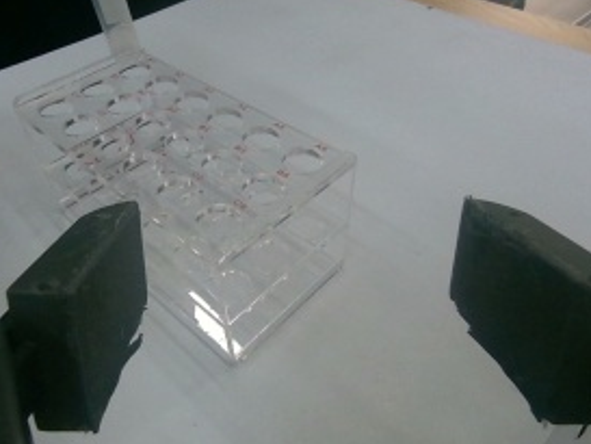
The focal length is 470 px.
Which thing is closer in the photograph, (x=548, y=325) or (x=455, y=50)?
(x=548, y=325)

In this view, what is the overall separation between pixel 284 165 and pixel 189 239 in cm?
5.3

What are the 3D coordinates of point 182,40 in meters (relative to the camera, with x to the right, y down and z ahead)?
(-0.103, -0.165, 0.426)

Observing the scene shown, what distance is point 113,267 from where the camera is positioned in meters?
0.08

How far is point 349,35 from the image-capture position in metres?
0.43

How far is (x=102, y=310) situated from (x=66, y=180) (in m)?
0.20

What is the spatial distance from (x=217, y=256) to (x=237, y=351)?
0.07 metres

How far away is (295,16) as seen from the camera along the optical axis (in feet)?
1.52

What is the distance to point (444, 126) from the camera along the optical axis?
33.5 centimetres

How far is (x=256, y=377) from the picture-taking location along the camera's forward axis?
0.663ft

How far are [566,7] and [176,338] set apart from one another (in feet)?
8.48

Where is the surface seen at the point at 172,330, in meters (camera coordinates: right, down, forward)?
(-0.059, 0.051, 0.217)

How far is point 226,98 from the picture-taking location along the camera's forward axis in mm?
230

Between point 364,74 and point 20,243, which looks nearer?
point 20,243

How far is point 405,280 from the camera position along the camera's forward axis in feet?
0.79

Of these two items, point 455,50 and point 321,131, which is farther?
point 455,50

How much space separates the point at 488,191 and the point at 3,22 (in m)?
0.66

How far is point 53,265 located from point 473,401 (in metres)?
0.18

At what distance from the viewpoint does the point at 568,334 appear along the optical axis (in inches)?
3.02

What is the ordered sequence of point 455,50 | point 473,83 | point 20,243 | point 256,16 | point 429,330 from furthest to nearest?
point 256,16 → point 455,50 → point 473,83 → point 20,243 → point 429,330

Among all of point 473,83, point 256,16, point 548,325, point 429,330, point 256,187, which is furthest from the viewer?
point 256,16

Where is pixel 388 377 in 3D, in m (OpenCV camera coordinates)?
(0.040, 0.067, 0.203)

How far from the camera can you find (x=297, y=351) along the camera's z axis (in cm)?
21.1
